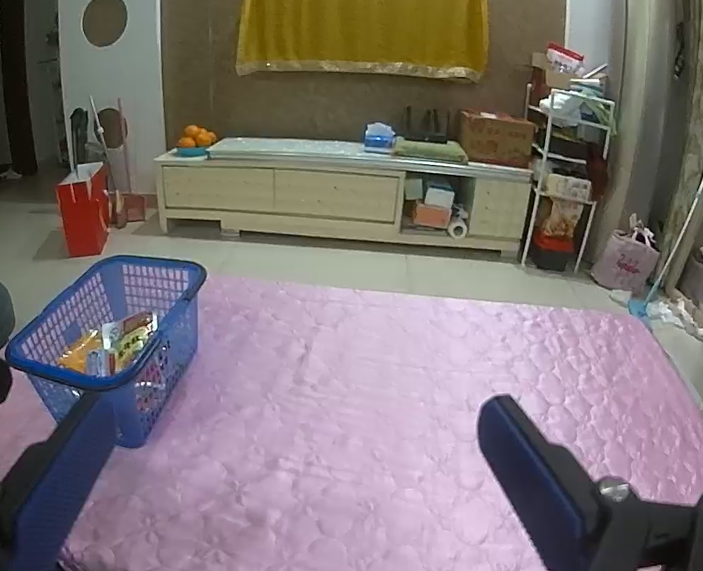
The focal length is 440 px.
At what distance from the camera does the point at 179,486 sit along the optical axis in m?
0.38

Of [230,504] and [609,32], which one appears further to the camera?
[609,32]

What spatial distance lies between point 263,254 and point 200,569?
1.53 metres

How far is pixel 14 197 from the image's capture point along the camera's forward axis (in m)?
2.32

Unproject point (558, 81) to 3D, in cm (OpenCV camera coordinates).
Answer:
(91.6, -85.3, 155.6)

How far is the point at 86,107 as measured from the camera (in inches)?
73.23

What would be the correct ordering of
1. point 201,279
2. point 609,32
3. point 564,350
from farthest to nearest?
point 609,32 → point 564,350 → point 201,279

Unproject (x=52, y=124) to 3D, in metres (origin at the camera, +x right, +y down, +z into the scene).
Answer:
(-2.373, -1.301, 2.700)

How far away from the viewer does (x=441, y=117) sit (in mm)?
1906

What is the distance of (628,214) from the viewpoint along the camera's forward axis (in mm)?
1643

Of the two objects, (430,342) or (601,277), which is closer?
(430,342)

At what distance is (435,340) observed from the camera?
640 mm

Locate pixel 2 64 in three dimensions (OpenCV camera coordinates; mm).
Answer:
(-2828, -1850, 2349)

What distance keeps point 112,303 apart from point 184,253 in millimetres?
1229

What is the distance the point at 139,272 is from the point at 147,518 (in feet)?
1.11

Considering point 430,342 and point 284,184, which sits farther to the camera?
point 284,184

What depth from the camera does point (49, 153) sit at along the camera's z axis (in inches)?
110.97

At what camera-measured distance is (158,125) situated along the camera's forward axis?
1.96 meters

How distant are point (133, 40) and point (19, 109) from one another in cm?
183.1

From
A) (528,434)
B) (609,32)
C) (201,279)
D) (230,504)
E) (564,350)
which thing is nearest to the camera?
(528,434)

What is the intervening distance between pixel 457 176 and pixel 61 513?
1.88 meters

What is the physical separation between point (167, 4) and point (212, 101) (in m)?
0.58

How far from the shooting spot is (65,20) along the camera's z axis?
5.348 ft
